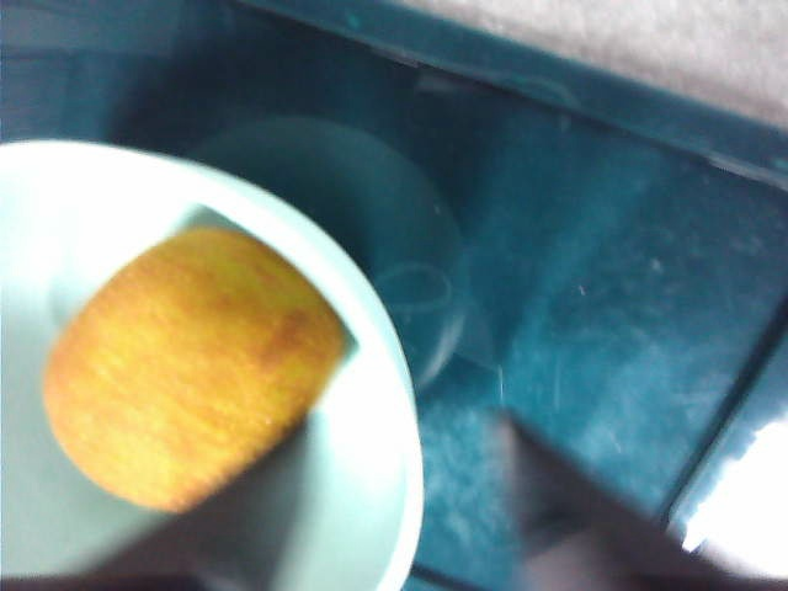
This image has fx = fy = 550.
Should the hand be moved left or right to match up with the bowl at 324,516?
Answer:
Left.
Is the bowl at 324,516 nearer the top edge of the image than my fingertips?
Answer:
No.
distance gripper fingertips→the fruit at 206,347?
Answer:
49mm in a straight line.
